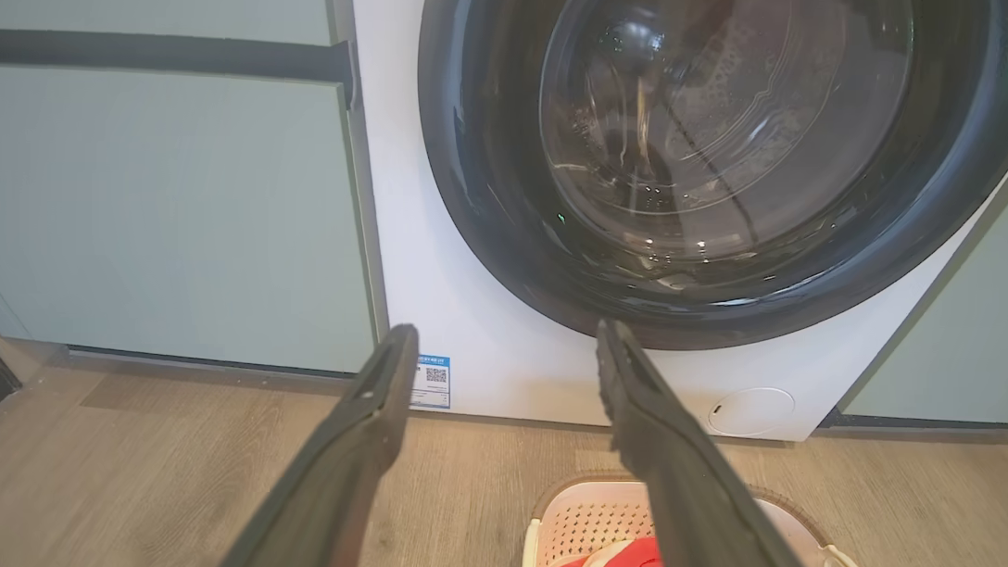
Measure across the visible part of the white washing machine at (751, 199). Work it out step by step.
True size ≈ 54.7 cm
Edges: (375, 199), (988, 199)
Size in pixels = 988 − 375 = 613 px
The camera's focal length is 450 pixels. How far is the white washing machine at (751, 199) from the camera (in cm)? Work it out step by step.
Distance = focal length × true size / size in pixels = 450 × 54.7 / 613 = 40.2 cm
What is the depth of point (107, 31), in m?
0.363
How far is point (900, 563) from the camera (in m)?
0.565
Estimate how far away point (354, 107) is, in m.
0.396
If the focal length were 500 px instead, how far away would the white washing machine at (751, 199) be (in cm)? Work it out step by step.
Distance = focal length × true size / size in pixels = 500 × 54.7 / 613 = 44.6 cm
